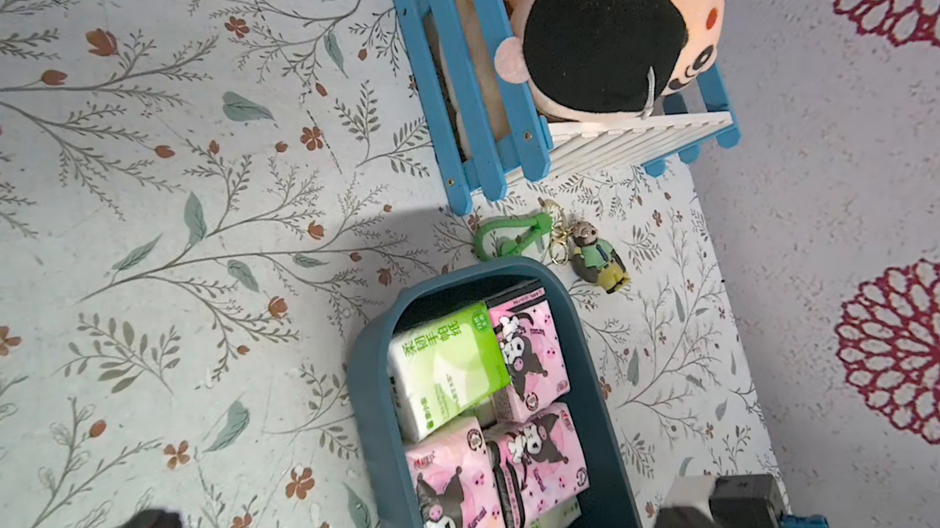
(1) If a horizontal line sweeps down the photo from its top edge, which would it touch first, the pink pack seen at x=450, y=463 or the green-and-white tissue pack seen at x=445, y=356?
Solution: the green-and-white tissue pack
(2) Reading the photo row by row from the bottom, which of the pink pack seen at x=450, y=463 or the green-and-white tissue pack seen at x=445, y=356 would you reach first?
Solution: the pink pack
